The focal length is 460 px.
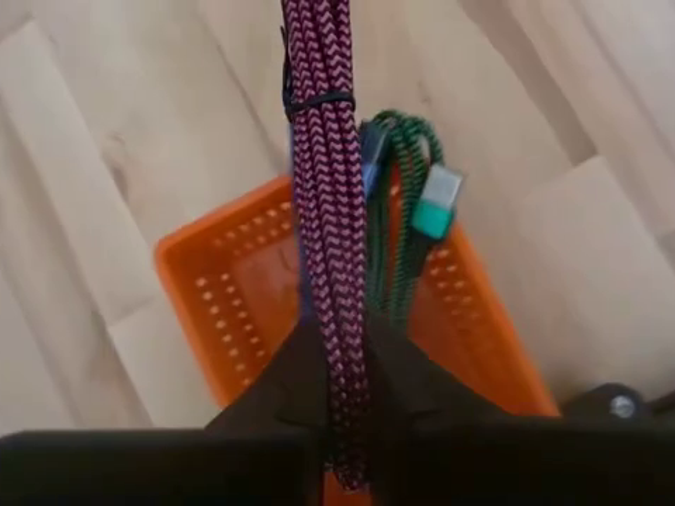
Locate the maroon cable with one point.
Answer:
(322, 169)

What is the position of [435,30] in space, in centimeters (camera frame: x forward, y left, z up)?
(25.0, -5.1, 11.9)

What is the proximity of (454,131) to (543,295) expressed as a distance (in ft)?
0.316

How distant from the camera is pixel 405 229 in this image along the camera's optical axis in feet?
0.540

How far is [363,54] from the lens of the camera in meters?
0.252

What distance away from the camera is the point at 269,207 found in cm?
19.1

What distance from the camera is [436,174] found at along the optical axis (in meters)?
0.159

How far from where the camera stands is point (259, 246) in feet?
0.756

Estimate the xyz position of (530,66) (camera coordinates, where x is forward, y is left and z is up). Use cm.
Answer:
(24.6, -9.9, 9.6)

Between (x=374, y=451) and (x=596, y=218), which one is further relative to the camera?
(x=596, y=218)

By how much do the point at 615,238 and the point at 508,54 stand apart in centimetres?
10.8

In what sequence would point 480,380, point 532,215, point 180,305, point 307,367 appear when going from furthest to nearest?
point 532,215 > point 480,380 > point 180,305 > point 307,367

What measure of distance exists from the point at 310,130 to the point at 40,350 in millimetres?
262

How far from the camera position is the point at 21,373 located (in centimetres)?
26.2

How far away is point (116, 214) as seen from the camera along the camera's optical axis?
25.9 centimetres

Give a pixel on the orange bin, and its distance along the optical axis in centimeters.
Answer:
[225, 297], 21.4 centimeters

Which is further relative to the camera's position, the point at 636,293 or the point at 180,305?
the point at 636,293

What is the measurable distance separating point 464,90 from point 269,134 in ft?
0.349

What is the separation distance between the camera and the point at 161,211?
0.845ft
